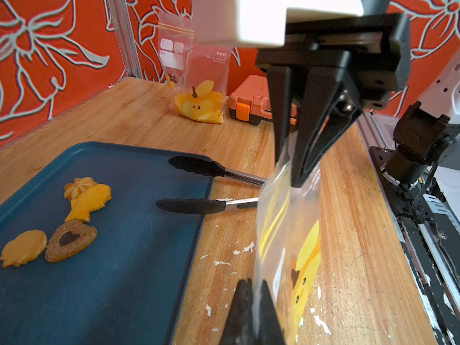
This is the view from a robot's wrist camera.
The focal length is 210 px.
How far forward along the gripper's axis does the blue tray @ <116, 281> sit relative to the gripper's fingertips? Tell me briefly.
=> Roughly 10.0cm ahead of the tips.
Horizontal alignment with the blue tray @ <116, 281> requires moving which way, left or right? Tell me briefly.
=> Looks like left.
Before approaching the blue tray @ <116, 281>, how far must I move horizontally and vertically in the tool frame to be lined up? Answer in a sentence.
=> It's 16.2cm left and 12.8cm down in the gripper's frame.
